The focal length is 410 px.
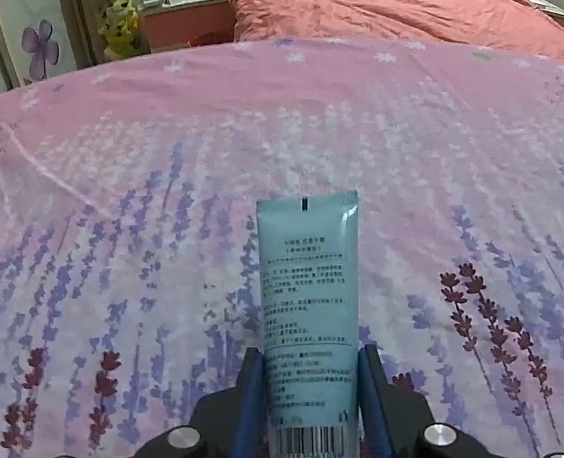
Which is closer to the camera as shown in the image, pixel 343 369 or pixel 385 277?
pixel 343 369

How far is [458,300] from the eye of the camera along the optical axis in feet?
0.504

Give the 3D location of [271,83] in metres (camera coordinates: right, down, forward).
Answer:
(-0.009, -0.111, 0.299)

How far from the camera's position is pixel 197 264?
17.5cm

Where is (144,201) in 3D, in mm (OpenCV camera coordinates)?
(-73, -16, 209)

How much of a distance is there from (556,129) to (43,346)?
1.149 ft

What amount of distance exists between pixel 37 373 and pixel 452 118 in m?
0.281

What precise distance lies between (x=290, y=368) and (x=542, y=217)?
0.537 feet

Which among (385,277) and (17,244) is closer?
(385,277)

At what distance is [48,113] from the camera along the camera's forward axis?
12.10 inches

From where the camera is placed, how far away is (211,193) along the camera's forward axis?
209 millimetres

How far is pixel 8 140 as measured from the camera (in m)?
0.283

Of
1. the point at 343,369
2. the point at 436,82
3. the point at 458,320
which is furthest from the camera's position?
the point at 436,82

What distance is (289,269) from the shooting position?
0.117 meters

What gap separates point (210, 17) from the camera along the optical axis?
1694 millimetres

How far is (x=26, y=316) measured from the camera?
159 millimetres

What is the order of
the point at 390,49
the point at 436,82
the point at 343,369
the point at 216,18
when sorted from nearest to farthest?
the point at 343,369
the point at 436,82
the point at 390,49
the point at 216,18

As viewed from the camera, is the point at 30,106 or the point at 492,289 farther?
the point at 30,106

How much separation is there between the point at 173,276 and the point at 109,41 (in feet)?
7.025

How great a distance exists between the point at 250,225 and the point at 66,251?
0.096 meters

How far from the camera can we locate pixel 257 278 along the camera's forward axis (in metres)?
0.168

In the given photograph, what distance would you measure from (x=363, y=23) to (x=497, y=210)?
3.990 feet

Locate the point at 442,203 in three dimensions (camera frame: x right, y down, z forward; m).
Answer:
(0.081, -0.014, 0.196)
